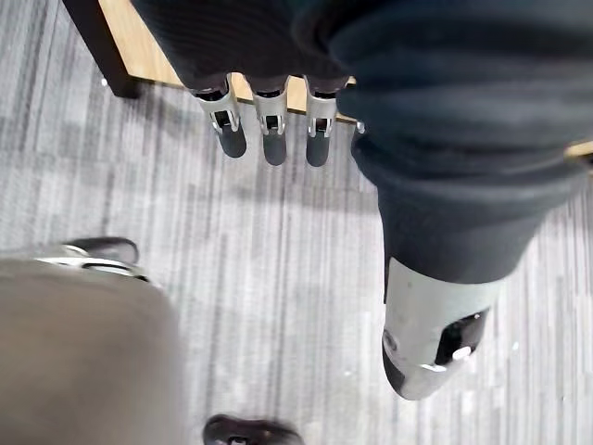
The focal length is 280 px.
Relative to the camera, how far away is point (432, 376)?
100mm

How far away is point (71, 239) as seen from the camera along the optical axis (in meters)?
0.508

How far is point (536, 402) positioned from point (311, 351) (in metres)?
0.760

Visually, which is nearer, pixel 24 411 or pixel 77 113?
pixel 24 411

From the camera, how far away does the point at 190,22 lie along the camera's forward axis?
6.9cm

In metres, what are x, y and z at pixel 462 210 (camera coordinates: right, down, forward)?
(0.035, -0.004, 0.061)

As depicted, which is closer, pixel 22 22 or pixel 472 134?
pixel 472 134

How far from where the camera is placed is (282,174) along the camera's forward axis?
0.615m

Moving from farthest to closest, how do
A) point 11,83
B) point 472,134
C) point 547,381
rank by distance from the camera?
point 547,381 > point 11,83 > point 472,134

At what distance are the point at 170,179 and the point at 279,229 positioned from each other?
0.787 ft

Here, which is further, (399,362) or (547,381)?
(547,381)

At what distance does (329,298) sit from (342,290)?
0.036 metres

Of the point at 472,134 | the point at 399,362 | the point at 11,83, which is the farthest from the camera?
the point at 11,83

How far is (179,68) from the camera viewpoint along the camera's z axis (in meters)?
0.089

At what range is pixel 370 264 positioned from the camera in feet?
2.195

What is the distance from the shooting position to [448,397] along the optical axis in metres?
0.729

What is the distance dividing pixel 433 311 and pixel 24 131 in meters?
0.710

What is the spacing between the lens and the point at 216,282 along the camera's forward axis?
569 millimetres

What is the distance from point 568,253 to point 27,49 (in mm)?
1474

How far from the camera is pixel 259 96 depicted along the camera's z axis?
0.136 meters

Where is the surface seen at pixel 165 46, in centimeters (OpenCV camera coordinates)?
(-4.0, -5.2, 8.0)

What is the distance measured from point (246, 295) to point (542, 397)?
95.9cm

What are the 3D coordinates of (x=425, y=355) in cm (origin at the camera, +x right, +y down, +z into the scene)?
(4.1, 4.2, 9.4)
